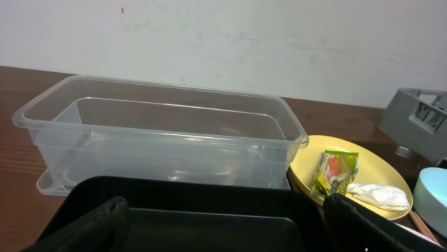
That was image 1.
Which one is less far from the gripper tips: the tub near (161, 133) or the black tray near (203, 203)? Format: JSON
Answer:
{"value": "tub"}
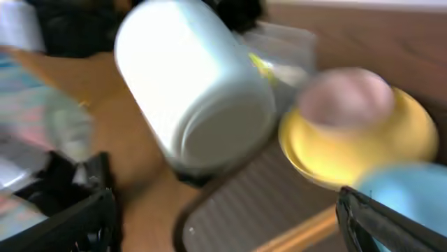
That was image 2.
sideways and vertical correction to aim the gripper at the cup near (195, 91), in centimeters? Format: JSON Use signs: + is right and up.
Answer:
{"right_cm": -1.2, "up_cm": 4.2}
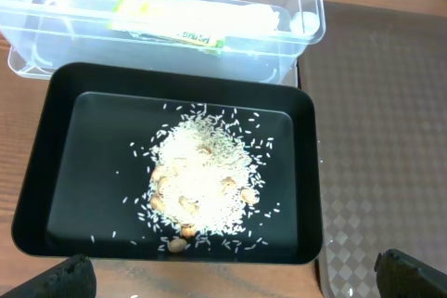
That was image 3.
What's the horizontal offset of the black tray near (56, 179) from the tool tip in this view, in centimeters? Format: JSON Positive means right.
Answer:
{"right_cm": -17.5}
